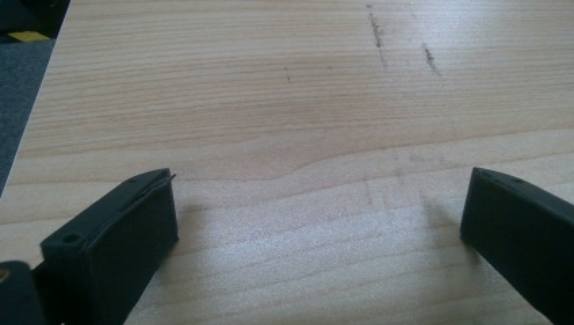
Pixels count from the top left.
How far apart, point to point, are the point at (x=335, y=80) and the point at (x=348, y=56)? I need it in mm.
16mm.

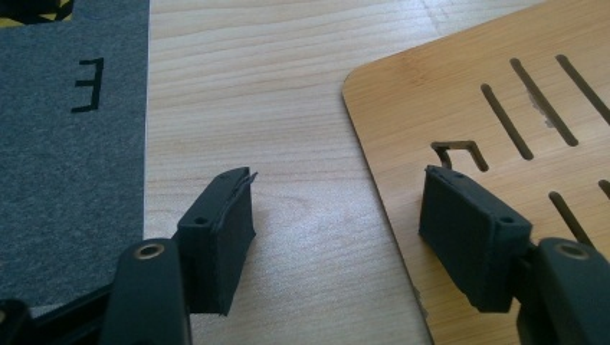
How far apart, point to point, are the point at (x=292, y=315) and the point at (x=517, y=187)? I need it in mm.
80mm.

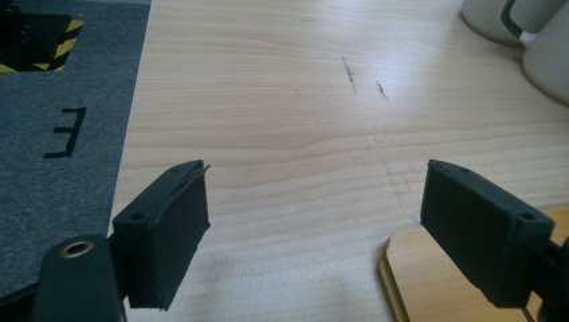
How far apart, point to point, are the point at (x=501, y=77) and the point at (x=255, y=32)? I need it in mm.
210mm.

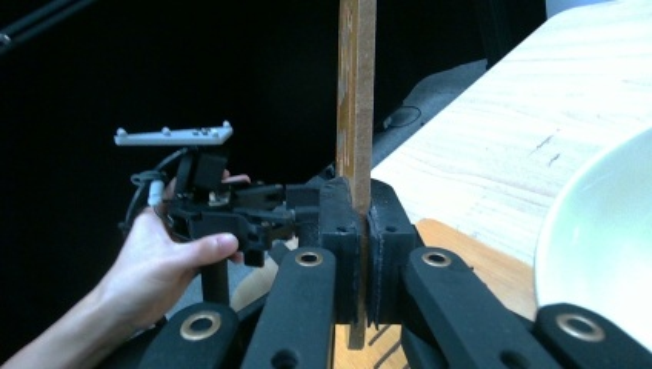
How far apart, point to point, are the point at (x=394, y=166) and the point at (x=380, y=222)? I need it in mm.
316mm.

